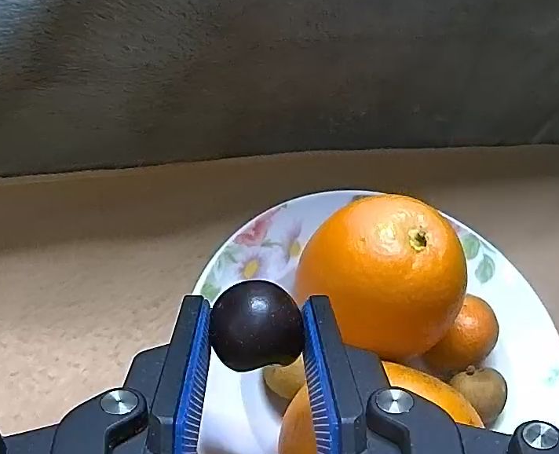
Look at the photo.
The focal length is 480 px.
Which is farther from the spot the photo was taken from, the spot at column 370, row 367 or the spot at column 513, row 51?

the spot at column 513, row 51

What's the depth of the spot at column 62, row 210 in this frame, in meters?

0.203 m

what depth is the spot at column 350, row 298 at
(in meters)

0.161 m

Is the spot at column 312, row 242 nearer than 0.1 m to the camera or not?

no

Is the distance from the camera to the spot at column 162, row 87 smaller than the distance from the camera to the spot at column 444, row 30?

yes

